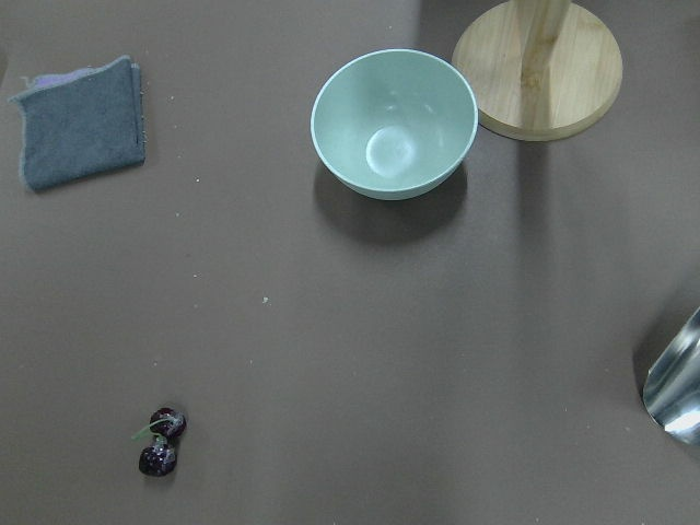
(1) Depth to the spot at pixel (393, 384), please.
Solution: The spot at pixel (393, 384) lies at roughly 396 mm from the camera.
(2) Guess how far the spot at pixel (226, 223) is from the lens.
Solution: The estimated depth of the spot at pixel (226, 223) from the camera is 459 mm.
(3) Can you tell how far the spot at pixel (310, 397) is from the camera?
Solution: The distance from the camera to the spot at pixel (310, 397) is 401 mm.
